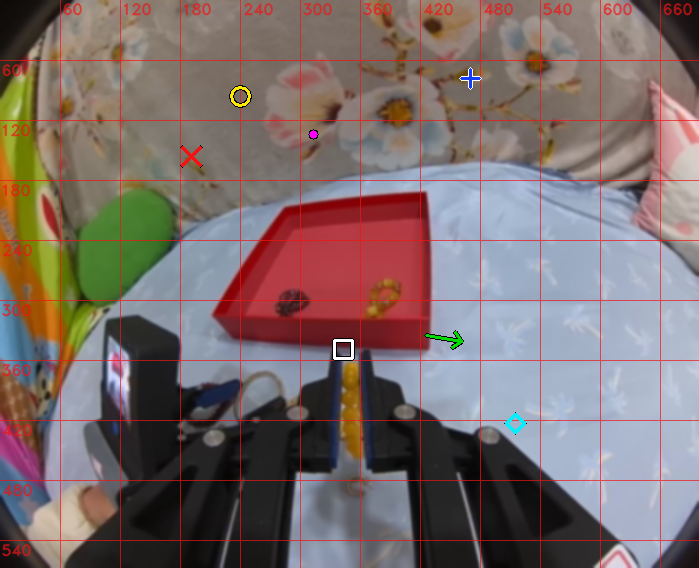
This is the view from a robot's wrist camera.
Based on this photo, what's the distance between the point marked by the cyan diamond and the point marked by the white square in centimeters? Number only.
17.8
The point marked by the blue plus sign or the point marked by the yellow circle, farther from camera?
point marked by the yellow circle
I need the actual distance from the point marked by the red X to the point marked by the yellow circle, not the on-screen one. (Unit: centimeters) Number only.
20.1
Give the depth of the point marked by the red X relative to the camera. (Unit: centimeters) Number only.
49.9
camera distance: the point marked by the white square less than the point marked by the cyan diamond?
no
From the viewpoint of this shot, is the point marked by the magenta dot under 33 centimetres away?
no
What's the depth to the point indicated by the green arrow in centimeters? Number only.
24.4
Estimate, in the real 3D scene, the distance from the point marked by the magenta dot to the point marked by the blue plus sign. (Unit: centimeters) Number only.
33.1
